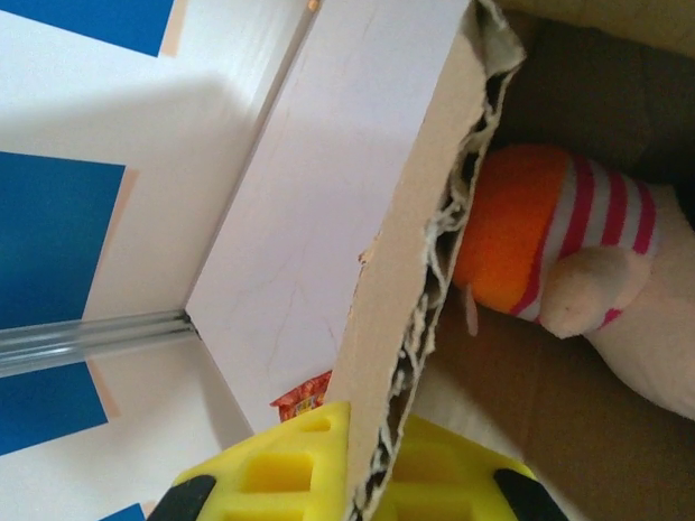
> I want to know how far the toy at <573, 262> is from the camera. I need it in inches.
6.4 in.
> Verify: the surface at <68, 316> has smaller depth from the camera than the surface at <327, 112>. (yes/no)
No.
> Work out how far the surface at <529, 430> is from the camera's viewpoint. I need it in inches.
6.8 in.
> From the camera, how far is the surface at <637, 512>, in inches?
6.3 in.
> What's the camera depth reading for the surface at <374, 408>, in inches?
2.5 in.
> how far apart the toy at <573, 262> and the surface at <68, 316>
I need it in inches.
24.5 in.
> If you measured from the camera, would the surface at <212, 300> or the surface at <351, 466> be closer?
The surface at <351, 466>.
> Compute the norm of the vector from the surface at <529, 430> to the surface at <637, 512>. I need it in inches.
1.7 in.
